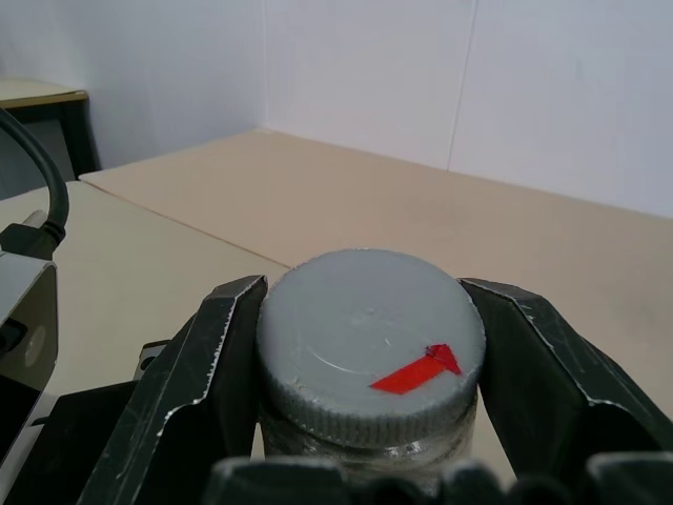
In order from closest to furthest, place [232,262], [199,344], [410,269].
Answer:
[199,344], [410,269], [232,262]

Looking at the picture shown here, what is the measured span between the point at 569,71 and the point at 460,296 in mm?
645

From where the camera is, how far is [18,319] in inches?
3.65

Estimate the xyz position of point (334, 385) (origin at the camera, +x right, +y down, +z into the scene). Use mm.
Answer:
(0, 23, 69)

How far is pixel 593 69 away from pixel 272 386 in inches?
26.73

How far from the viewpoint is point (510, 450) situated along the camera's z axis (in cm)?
7.3

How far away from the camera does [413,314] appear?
0.268ft

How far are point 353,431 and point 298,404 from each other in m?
0.010

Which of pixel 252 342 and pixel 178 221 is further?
pixel 178 221

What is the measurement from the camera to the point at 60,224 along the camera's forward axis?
12.2 cm

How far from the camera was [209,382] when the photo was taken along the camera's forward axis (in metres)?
0.059

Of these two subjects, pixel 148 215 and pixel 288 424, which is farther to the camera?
pixel 148 215

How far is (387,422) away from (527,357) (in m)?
0.026

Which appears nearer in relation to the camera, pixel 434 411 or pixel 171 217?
pixel 434 411

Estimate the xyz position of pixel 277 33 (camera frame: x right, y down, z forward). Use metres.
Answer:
(-0.107, -0.418, 0.790)

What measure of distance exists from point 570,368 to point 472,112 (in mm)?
687

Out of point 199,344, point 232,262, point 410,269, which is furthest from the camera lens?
point 232,262

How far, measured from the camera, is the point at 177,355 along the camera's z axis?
0.208ft

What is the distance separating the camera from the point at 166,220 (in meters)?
0.482

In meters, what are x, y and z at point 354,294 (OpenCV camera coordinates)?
(0.005, 0.009, 0.086)

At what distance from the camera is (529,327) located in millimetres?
69

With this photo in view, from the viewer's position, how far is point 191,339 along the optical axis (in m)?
0.067
